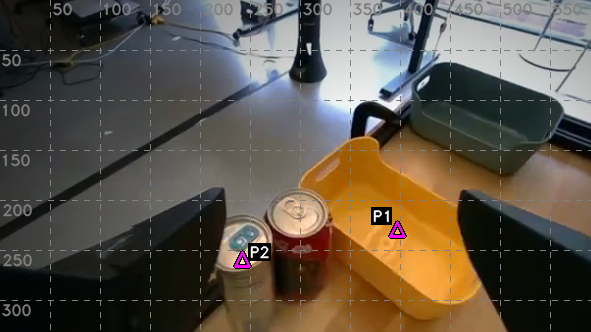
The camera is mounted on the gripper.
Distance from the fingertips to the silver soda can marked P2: 17.1 cm.
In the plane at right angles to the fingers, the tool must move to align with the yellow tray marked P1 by 11.2 cm to the right and 19.1 cm down.
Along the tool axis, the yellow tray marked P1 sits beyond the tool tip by 27.3 cm.
